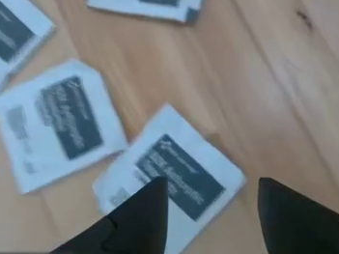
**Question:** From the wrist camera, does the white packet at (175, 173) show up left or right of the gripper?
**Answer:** left

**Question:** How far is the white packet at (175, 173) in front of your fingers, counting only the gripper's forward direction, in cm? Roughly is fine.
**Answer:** 3

